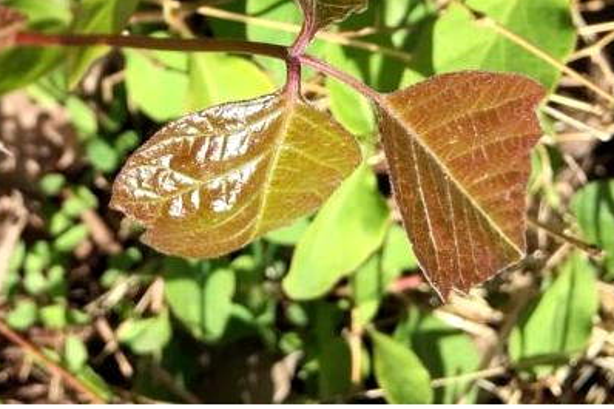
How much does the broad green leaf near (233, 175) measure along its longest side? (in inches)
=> 1.8 inches
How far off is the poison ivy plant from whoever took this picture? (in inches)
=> 11.2 inches
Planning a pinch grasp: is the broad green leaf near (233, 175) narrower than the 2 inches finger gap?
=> yes
